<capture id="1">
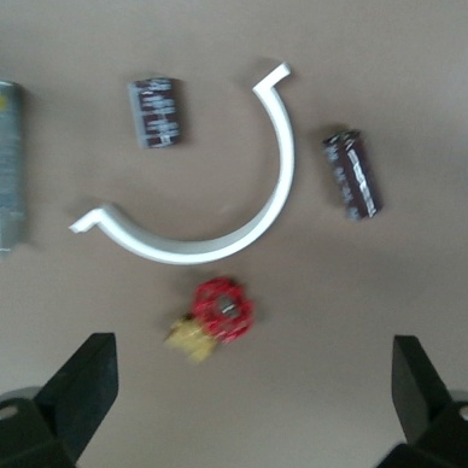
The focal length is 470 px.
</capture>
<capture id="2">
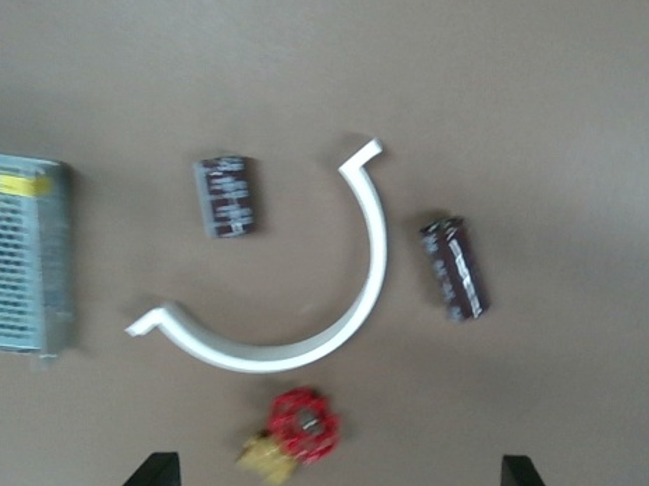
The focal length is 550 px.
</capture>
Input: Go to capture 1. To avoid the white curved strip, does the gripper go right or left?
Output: Right
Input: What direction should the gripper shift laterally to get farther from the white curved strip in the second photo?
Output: Right
